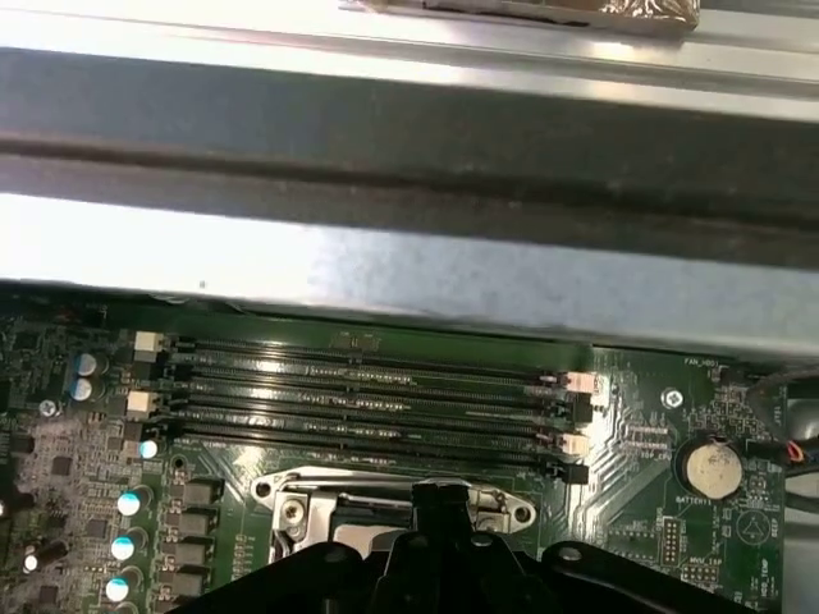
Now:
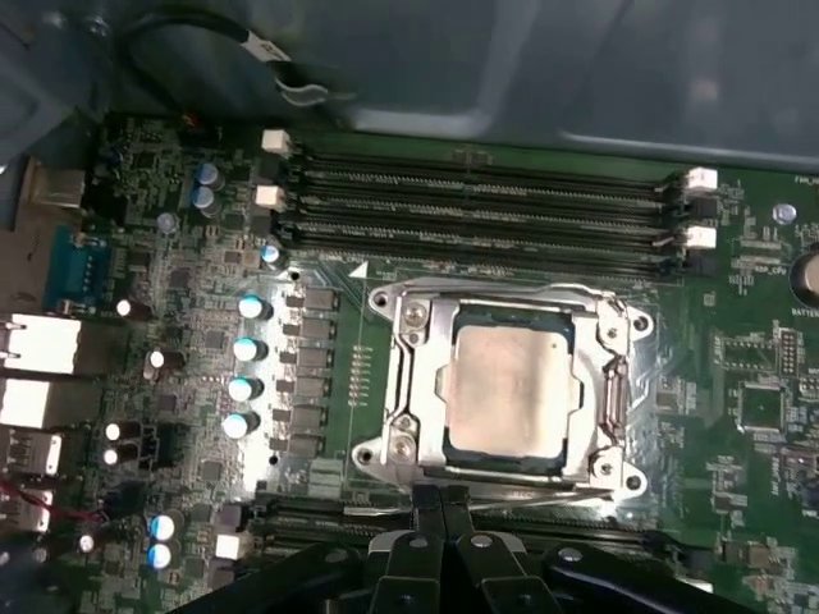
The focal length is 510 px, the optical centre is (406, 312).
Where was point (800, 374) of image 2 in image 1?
[681, 563]
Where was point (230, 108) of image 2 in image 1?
[110, 295]
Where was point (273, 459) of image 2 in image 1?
out of view
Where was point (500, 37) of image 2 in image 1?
hidden
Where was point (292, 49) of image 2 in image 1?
hidden
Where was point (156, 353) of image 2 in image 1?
[30, 556]
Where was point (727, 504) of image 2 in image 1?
out of view
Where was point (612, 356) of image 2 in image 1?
hidden
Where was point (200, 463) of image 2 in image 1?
out of view
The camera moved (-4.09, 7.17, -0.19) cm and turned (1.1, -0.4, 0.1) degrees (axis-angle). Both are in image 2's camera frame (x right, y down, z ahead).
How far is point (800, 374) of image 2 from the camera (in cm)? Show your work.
In image 1: (681, 563)
Lens distortion: small
With the camera's turn undone = (681, 563) rotated by (-1.1, 0.4, -0.1) degrees = (689, 576)
Parallax in y = 576 - 374 = 202 px
Pixels from centre = 576 - 312 = 264 px
Depth = (focal length * move down - pixels from centre * move ahead) / parallax = (510 * 7.17 - 264 * (-0.19)) / 202 = (3656.7 - (-50.16)) / 202 = 3706.86 / 202 = 18.4 cm
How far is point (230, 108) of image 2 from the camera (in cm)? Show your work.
In image 1: (110, 295)
Lens distortion: small
With the camera's turn undone = (110, 295) rotated by (-1.1, 0.4, -0.1) degrees = (115, 305)
Parallax in y = 305 - 108 = 197 px
Pixels from centre = 305 - 312 = -7 px
Depth = (focal length * move down - pixels from centre * move ahead) / parallax = (510 * 7.17 - (-7) * (-0.19)) / 197 = (3656.7 - 1.33) / 197 = 3655.37 / 197 = 18.6 cm
